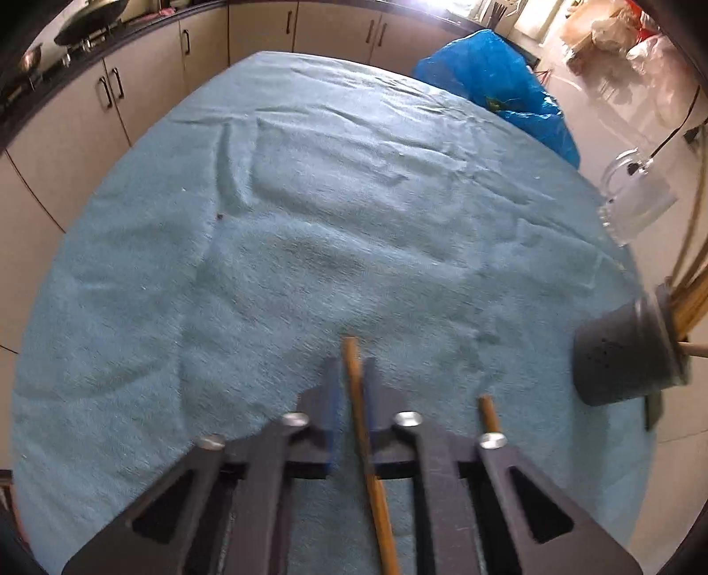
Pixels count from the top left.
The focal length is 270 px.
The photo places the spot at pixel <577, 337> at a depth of 0.17 metres.
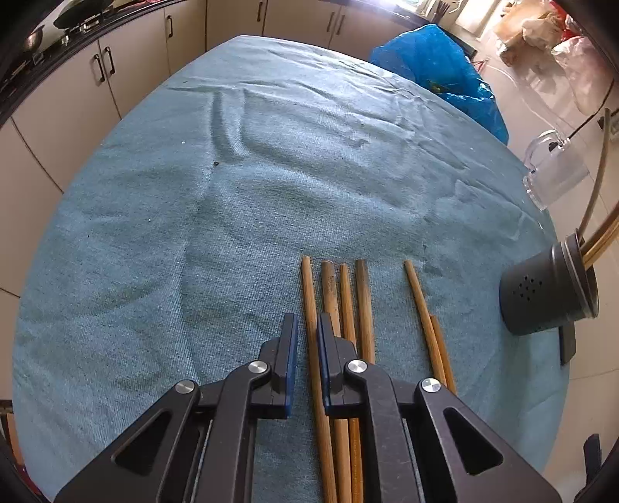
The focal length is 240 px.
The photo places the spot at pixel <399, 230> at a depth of 0.17 metres.
